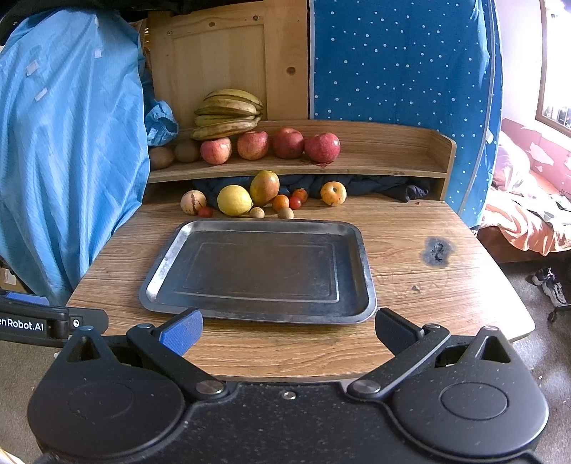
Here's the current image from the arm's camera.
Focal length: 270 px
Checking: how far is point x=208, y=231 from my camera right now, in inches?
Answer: 17.3 in.
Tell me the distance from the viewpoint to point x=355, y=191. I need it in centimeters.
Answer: 52.5 cm.
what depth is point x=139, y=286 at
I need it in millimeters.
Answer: 337 mm.
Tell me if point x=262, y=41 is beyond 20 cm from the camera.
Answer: Yes.
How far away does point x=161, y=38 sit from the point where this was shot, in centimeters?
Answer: 40.1 cm.
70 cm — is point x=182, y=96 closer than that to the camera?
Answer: Yes.
